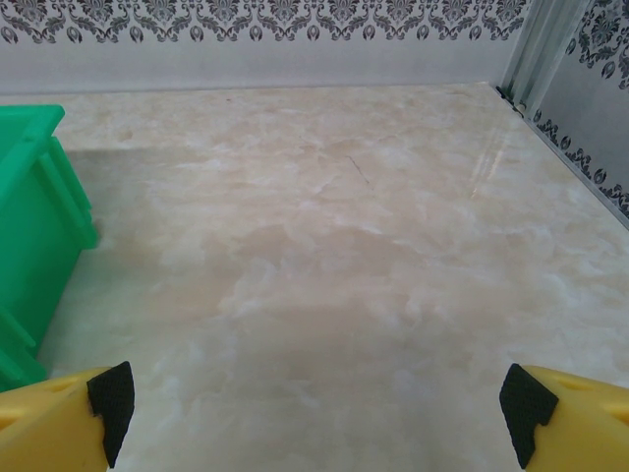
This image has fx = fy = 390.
- The green bin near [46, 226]: how far in front of the fingers, along the direction the hand points (inches)? Roughly is fine. Leave out the unit.
= 4
- Based on this wrist cam shot, is the green bin left of where the TCP is now? Answer yes or no.
= yes
